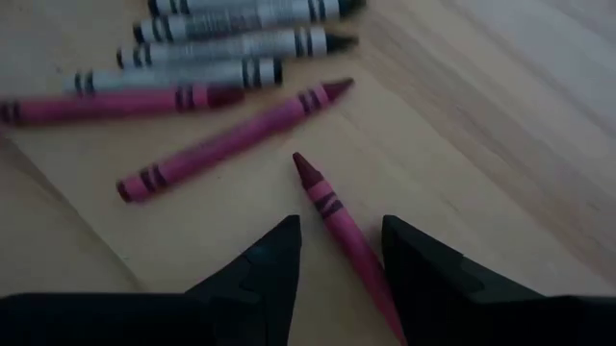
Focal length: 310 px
Q: Moving the purple-magenta crayon at 127,104 horizontally to reach the grey crayon at 246,73: right or left?
A: Right
Q: Going from the magenta crayon at 197,158 to the grey crayon at 246,73, what are the camera-frame left/right, up/down and forward/back distances?
A: 1.5 centimeters to the right, 2.9 centimeters up, 0.5 centimeters forward
Q: For the magenta crayon at 197,158 to reach the purple-magenta crayon at 127,104, which vertical direction in the image does it need to move?
A: Up
